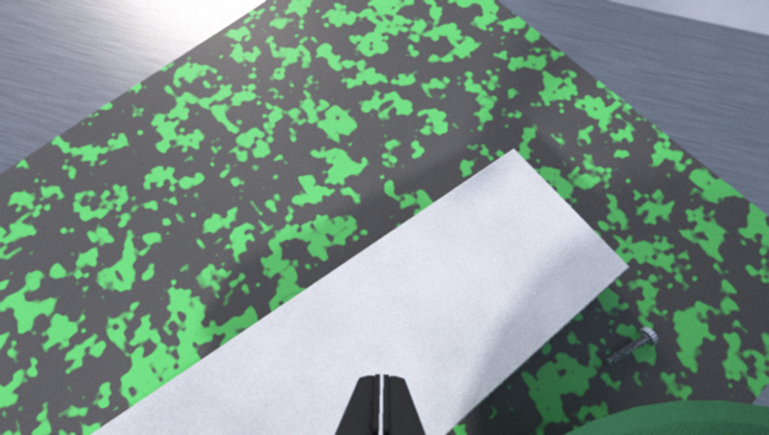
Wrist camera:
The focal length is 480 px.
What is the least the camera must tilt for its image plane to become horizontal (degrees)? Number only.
20
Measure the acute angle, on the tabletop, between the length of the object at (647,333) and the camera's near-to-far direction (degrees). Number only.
61
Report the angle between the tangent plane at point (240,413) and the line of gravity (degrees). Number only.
81
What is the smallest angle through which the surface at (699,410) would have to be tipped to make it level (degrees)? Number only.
0
